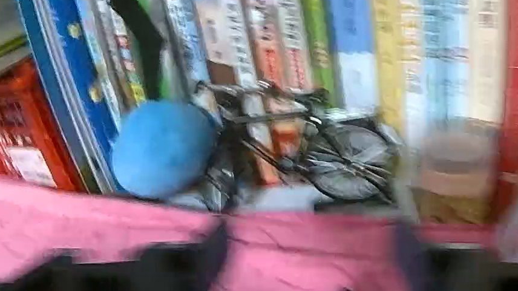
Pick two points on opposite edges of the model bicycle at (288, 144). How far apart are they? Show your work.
Actual size: about 13.1 cm
Opposite edges: (215, 147), (395, 142)
Apparent size = sqrt((395 - 215)^2 + (147 - 142)^2) = 180 px
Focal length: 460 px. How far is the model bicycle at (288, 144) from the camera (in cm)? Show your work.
Depth = focal length * actual size / apparent size = 460 * 13.1 / 180 = 33.5 cm
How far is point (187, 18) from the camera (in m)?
0.295
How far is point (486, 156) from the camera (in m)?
0.271
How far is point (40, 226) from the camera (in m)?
0.334
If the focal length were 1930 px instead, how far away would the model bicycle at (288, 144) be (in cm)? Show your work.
Depth = focal length * actual size / apparent size = 1930 * 13.1 / 180 = 140.5 cm
